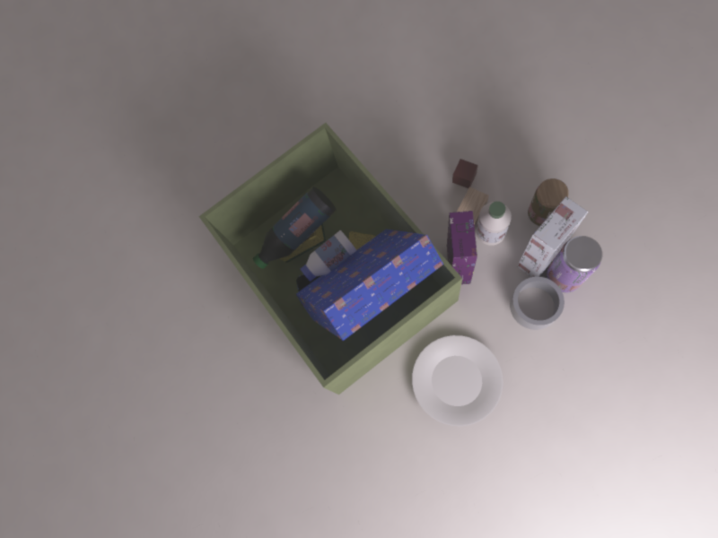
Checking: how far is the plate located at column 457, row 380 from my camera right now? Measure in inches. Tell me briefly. Close to 43.8 in.
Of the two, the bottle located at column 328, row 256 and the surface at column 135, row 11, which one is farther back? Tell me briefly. The surface at column 135, row 11, I'd say.
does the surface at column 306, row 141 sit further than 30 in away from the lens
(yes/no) Yes
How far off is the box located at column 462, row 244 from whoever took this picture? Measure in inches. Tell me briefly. Roughly 39.2 in from the viewpoint.
